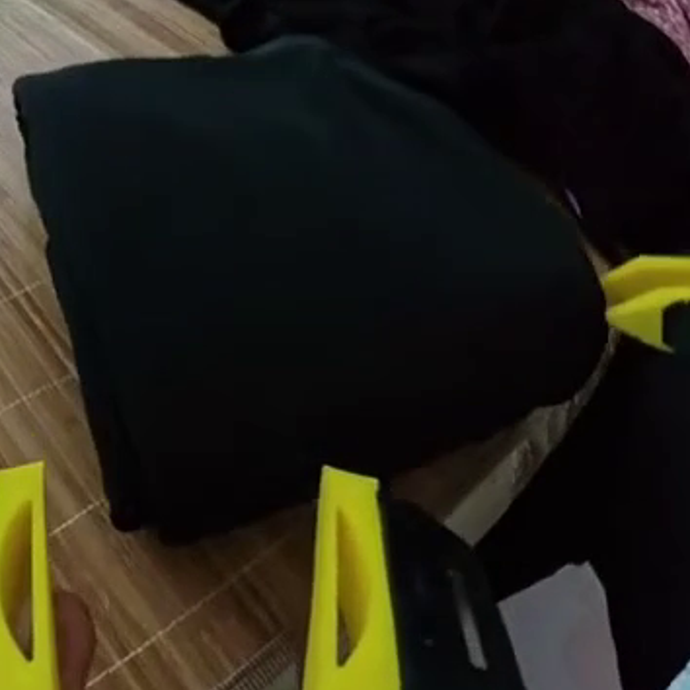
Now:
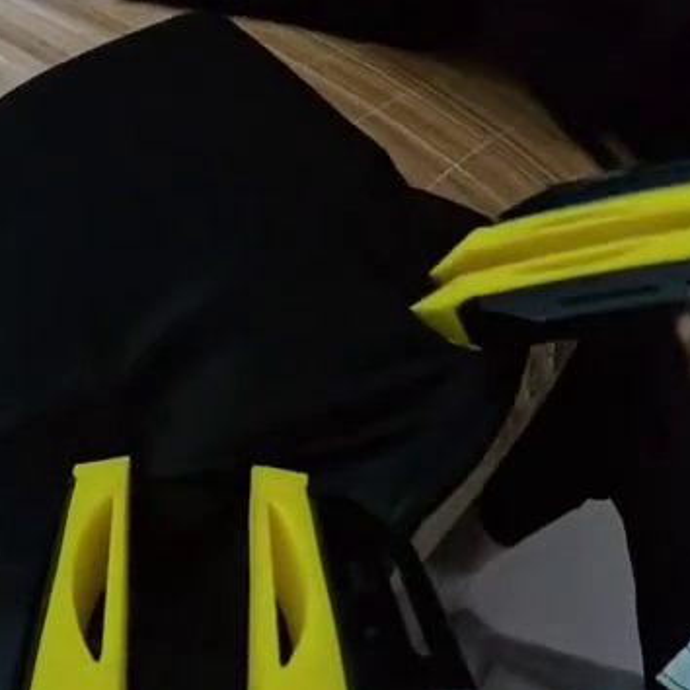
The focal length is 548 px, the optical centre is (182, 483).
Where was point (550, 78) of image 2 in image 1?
[581, 189]
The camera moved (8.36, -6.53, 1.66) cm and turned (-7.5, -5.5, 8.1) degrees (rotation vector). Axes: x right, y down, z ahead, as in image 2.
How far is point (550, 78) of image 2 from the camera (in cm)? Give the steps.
Same point in image 1: (581, 189)
Lens distortion: too large to triangulate
Estimated depth ≈ 32.3 cm
